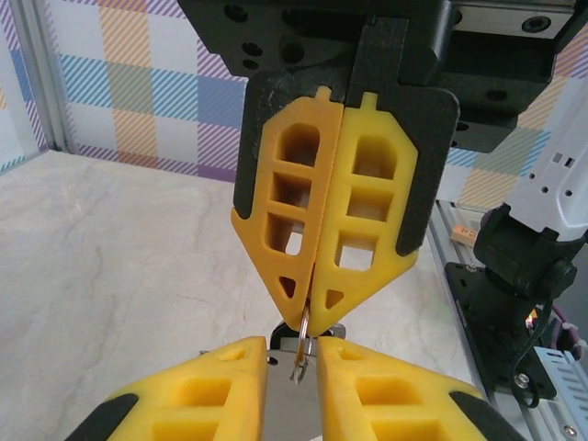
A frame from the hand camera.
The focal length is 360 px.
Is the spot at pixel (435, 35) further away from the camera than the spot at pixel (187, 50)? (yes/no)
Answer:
no
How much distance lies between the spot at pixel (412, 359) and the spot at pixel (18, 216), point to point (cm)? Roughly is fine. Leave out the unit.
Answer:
55
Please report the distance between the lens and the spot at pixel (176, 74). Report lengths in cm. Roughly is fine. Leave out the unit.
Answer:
66
